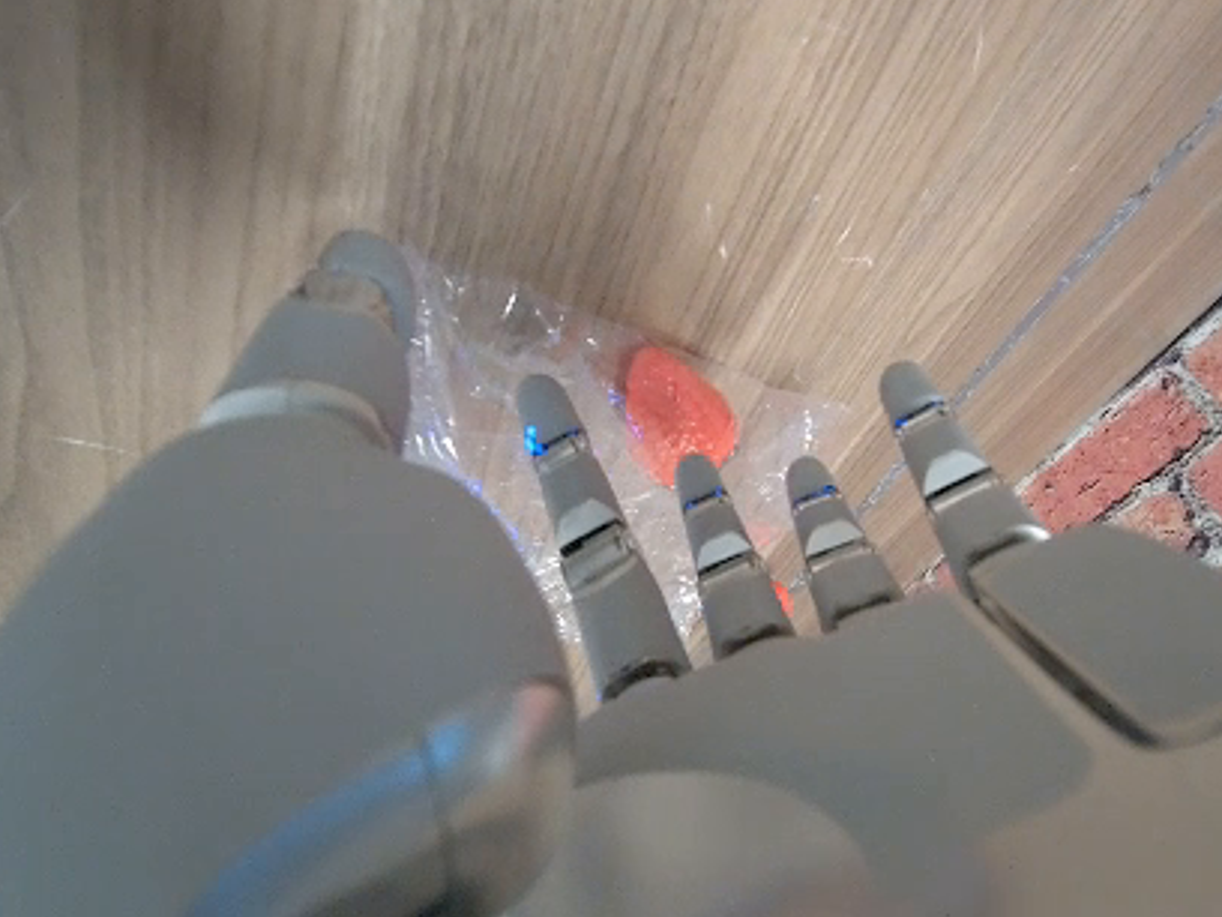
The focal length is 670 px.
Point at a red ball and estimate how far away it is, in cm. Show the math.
Position in the image: (675, 400)
Edges: (629, 425), (721, 389)
Apparent span = √((721 - 629)² + (425 - 389)²) = 99 px
Actual span ≈ 3.6 cm
Depth = focal length · actual span / apparent span = 670 · 3.6 / 99 = 24.4 cm
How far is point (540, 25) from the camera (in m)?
0.143
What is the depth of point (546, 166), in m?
0.168
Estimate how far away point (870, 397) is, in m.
0.355
